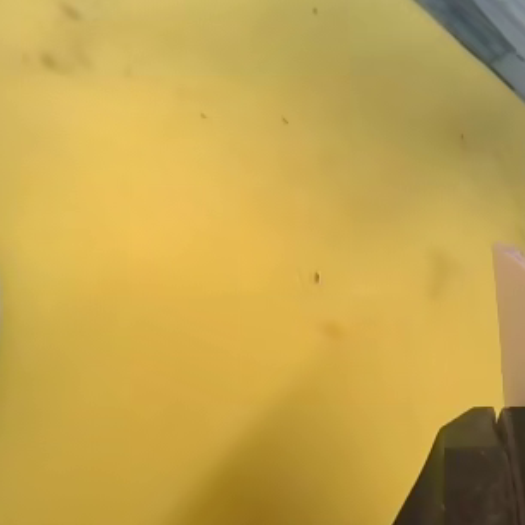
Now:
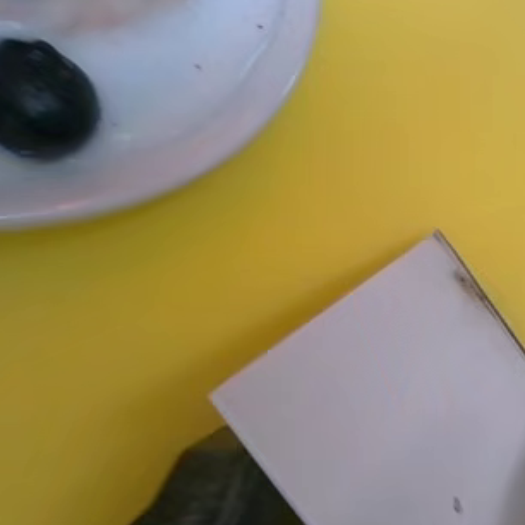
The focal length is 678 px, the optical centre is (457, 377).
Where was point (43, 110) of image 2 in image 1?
out of view
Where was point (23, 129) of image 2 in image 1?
out of view
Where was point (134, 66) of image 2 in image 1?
out of view
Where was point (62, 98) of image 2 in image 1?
out of view
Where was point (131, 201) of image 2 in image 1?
out of view
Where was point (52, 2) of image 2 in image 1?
out of view
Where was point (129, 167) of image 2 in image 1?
out of view
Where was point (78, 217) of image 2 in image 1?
out of view
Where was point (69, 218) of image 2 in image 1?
out of view
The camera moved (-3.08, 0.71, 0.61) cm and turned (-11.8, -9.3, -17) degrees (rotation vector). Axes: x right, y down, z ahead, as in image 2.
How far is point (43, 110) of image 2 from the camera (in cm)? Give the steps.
In image 1: out of view, so can't triangulate
Depth ≈ 8.9 cm
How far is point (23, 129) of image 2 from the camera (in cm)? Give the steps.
In image 1: out of view, so can't triangulate
Depth ≈ 8.9 cm
